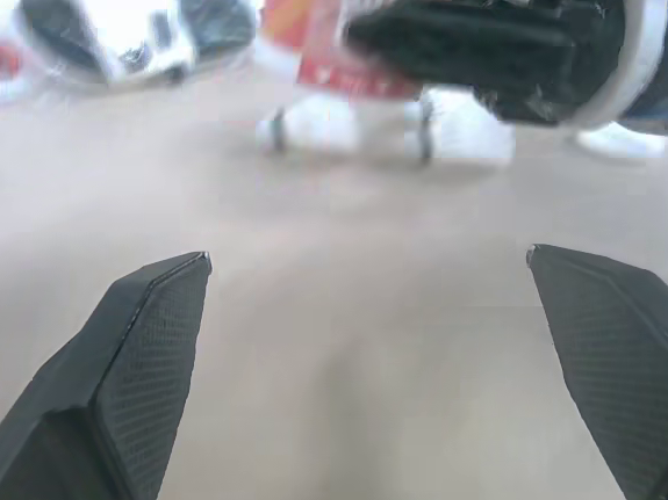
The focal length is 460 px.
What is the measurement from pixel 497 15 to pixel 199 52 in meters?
0.417

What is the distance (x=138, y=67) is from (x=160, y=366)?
1.491 ft

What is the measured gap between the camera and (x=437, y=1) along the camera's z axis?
0.513 feet

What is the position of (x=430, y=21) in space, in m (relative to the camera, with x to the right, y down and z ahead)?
(0.033, -0.078, 0.154)

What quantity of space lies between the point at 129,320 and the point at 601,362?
0.250 ft

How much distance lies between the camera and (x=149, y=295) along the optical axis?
0.235ft

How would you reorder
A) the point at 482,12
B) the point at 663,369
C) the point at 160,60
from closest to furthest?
the point at 663,369, the point at 482,12, the point at 160,60

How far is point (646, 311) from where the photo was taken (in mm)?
66

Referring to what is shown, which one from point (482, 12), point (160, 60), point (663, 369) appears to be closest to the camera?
point (663, 369)

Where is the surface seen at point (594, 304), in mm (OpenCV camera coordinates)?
(45, 9, 78)

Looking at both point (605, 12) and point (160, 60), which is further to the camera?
point (160, 60)

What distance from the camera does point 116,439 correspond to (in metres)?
0.060

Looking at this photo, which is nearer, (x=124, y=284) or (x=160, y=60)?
(x=124, y=284)

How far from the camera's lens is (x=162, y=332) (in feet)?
0.245

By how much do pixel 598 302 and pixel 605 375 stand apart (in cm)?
1.2

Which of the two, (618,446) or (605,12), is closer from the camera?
(618,446)

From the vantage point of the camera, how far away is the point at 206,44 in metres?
0.494

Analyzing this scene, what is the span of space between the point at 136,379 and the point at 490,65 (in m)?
0.149

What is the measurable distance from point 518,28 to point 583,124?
0.058 metres

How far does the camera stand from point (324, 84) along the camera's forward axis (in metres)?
0.202

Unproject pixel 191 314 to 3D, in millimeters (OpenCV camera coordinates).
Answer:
(-28, 13, 91)

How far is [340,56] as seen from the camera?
0.186m

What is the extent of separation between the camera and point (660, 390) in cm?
6.2
